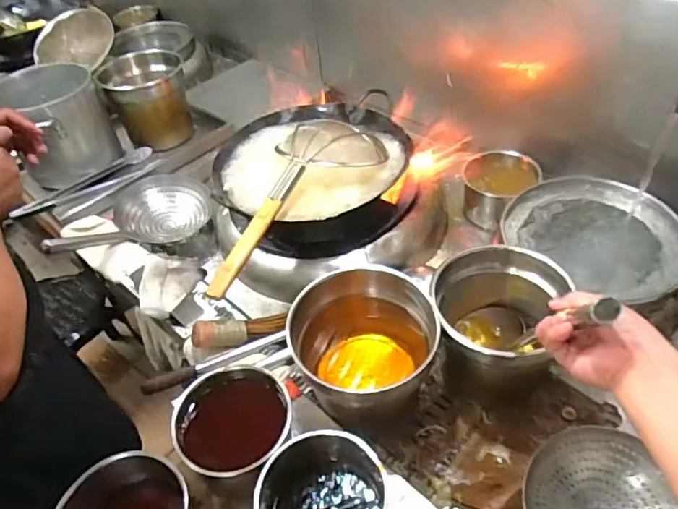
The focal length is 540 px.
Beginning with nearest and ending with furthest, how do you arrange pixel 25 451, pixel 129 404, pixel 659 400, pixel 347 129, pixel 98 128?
pixel 659 400 → pixel 25 451 → pixel 347 129 → pixel 98 128 → pixel 129 404

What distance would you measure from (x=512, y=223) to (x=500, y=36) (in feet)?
1.605

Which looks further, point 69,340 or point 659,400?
point 69,340

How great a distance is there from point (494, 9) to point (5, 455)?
4.071 ft

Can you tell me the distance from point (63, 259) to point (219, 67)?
898mm

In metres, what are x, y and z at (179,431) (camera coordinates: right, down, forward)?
(-0.232, 0.257, 0.790)

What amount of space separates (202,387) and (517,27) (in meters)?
1.001

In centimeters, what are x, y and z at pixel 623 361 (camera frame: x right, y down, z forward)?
(25.6, 9.7, 49.0)

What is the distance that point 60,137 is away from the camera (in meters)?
1.245

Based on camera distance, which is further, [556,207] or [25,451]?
[556,207]

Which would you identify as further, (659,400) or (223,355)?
(223,355)

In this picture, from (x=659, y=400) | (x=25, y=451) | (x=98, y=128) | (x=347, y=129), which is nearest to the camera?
(x=659, y=400)

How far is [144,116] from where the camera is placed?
4.402ft

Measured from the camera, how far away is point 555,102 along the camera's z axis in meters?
1.205

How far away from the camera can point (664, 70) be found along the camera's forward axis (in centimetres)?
101.0

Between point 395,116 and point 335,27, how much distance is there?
1.239 feet

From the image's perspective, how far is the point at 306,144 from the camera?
3.562 feet

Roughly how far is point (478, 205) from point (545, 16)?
1.375ft

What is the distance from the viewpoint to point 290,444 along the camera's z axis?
76.0 cm

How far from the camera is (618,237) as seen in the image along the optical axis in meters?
0.983

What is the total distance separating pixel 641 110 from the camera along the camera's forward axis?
3.511 ft

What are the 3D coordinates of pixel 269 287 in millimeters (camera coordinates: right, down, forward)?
(-147, 69, 1143)

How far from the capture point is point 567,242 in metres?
0.961
